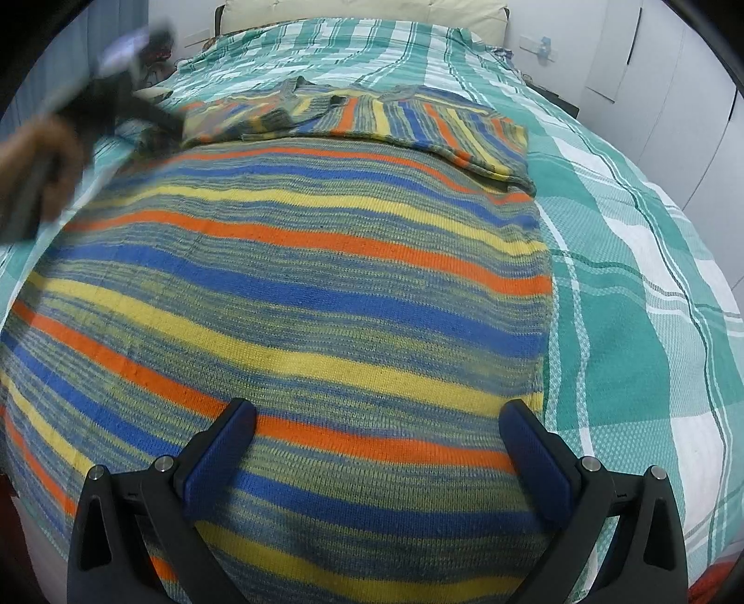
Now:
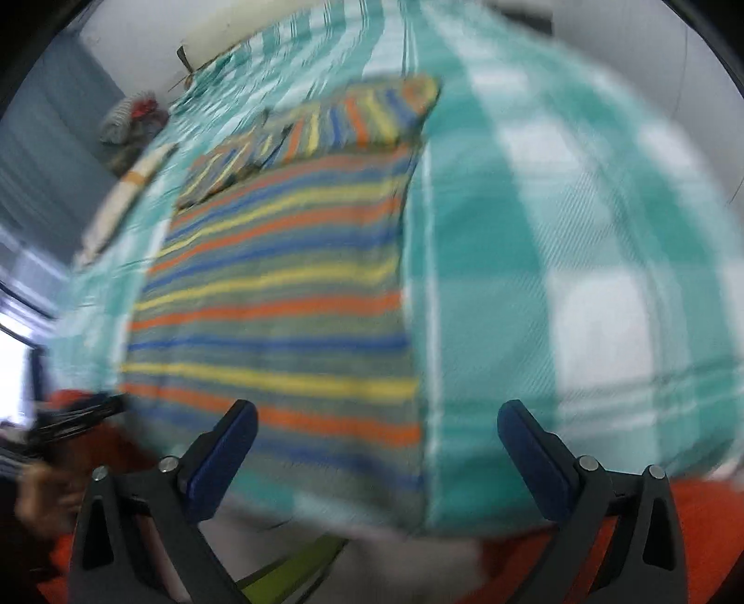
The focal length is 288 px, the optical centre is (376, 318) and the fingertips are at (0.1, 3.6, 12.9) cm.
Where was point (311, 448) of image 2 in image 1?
out of view
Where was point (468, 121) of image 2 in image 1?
[577, 195]
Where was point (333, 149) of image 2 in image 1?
[417, 149]
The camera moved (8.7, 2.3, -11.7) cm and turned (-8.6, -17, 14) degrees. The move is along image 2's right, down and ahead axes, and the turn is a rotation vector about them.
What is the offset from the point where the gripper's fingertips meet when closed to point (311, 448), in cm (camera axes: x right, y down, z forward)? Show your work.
Match in image 1: out of view, so can't triangulate
Depth by eye ≈ 16.0 cm
Right of the camera ≈ -3.9 cm
Down from the camera ≈ 7.9 cm
From the fingertips = (right, down, depth) - fingertips = (-3.9, 7.9, 16.0) - (0.1, 3.6, 12.9) = (-4.0, 4.3, 3.1) cm
Would the fingertips close on that exact spot? no
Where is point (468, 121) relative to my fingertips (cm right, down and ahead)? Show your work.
Match in image 1: (577, 195)
Lens distortion: too large to triangulate
Depth by eye ≈ 22.5 cm
Right of the camera ≈ 9.1 cm
Down from the camera ≈ -19.5 cm
From the fingertips = (right, down, depth) - fingertips = (9.1, -19.5, 22.5) - (0.1, 3.6, 12.9) = (9.0, -23.1, 9.6) cm
Would the fingertips close on that exact spot? no
